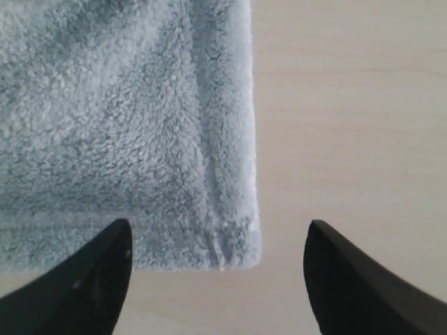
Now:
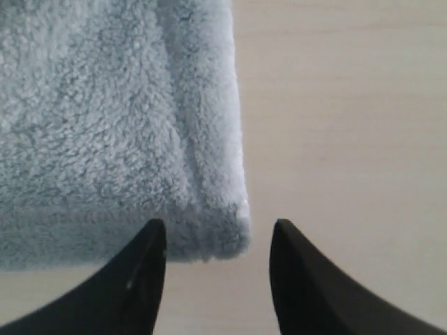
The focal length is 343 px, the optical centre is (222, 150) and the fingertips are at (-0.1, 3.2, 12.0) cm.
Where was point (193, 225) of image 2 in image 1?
[210, 235]
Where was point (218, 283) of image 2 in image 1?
[231, 292]
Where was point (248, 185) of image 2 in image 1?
[259, 202]
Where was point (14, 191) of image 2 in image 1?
[56, 197]
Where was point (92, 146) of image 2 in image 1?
[128, 160]
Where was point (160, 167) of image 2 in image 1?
[185, 181]
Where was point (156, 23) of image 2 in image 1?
[190, 61]
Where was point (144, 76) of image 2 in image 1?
[178, 103]
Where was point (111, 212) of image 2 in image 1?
[138, 220]
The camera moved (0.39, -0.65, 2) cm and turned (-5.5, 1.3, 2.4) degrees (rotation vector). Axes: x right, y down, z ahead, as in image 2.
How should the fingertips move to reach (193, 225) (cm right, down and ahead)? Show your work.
Match in image 1: (210, 235)
Lens distortion: small
Without the rotation = (210, 235) rotated by (5.5, -1.3, -2.4) degrees = (205, 201)
Disparity in y = 201 − 225 = -24 px
Pixels from centre = 201 − 150 = 51 px
Depth = (focal length × move down − pixels from centre × move ahead) / disparity = (343 × (-0.65) − 51 × 2) / (-24) = (-222.95 − 102) / (-24) = -324.95 / (-24) = 13.5 cm
Right of the camera = (x − centre x) × depth / focal length = (193 − 222) × 13.5 / 343 = -1.1 cm
Down from the camera = (y − centre y) × depth / focal length = (225 − 150) × 13.5 / 343 = 3.0 cm
Offset = (right, down, depth) − fingertips = (-1.1, 3.0, 13.5) − (-0.1, 3.2, 12.0) = (-1.0, -0.2, 1.5) cm
Between the fingers? maybe
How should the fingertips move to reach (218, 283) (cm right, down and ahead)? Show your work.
Match in image 1: (231, 292)
Lens distortion: small
Without the rotation = (231, 292) rotated by (5.5, -1.3, -2.4) degrees = (228, 254)
Disparity in y = 254 − 283 = -29 px
Pixels from centre = 254 − 150 = 104 px
Depth = (focal length × move down − pixels from centre × move ahead) / disparity = (343 × (-0.65) − 104 × 2) / (-29) = (-222.95 − 208) / (-29) = -430.95 / (-29) = 14.9 cm
Right of the camera = (x − centre x) × depth / focal length = (218 − 222) × 14.9 / 343 = -0.2 cm
Down from the camera = (y − centre y) × depth / focal length = (283 − 150) × 14.9 / 343 = 5.8 cm
Offset = (right, down, depth) − fingertips = (-0.2, 5.8, 14.9) − (-0.1, 3.2, 12.0) = (-0.1, 2.6, 2.9) cm
Between the fingers? no
